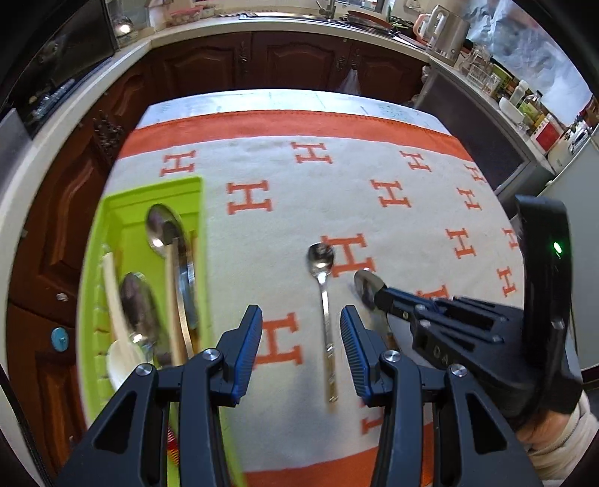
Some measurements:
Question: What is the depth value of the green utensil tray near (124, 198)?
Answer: 7.0 inches

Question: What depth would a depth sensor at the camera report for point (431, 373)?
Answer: 2.7 inches

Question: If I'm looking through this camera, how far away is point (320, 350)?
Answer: 7.2 inches

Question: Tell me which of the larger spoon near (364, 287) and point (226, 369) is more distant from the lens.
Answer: the larger spoon near (364, 287)

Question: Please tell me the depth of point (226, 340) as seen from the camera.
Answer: 3.5 inches

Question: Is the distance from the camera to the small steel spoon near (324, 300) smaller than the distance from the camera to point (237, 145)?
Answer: yes

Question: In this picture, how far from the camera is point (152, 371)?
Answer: 2.6 inches

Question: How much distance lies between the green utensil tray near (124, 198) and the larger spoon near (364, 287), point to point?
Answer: 9.9 inches

